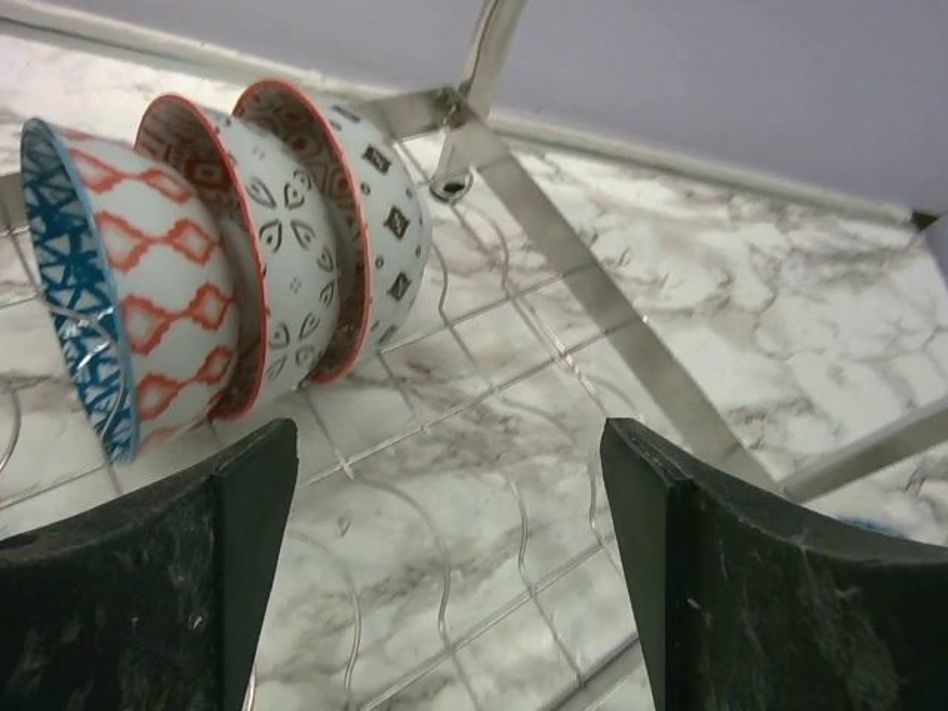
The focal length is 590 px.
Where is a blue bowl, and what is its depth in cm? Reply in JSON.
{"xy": [80, 292], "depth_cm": 24.0}
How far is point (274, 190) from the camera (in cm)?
18.4
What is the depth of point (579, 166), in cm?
43.7
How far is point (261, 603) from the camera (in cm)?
12.1
